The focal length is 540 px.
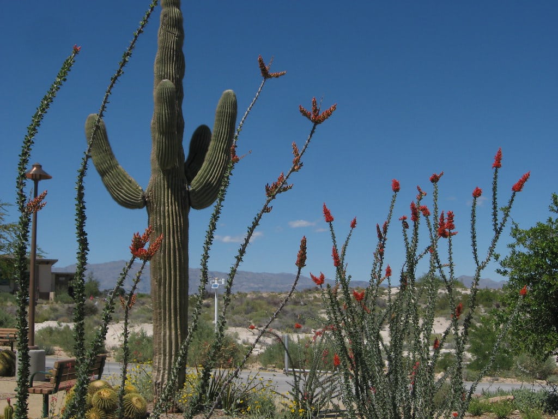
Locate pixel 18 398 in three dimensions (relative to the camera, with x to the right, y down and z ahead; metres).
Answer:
(-1.20, 0.87, 2.50)

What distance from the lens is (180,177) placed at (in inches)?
304

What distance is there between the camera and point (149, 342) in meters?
15.8

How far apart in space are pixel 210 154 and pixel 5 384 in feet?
20.2

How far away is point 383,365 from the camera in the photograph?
4207 millimetres

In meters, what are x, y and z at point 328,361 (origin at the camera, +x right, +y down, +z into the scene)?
(0.73, 2.26, 8.05)

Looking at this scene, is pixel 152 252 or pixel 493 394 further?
pixel 493 394

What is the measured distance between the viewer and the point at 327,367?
7363 millimetres

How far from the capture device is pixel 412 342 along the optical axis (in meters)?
4.48

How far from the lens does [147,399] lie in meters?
8.04

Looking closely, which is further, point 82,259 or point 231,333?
point 231,333

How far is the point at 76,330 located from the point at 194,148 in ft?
20.2

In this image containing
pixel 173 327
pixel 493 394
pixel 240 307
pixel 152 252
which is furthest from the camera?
pixel 240 307

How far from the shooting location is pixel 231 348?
1311cm

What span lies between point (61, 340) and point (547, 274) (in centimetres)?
1637

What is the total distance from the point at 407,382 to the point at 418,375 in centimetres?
36

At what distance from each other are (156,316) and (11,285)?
36523mm

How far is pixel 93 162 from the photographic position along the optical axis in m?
8.02

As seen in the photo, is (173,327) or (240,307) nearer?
(173,327)

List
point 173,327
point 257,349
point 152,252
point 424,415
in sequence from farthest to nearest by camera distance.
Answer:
point 257,349
point 173,327
point 424,415
point 152,252

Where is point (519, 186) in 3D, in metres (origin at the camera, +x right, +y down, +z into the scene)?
(1.73, -0.16, 3.91)

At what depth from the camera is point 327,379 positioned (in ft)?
22.2

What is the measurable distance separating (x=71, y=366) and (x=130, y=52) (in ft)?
19.6
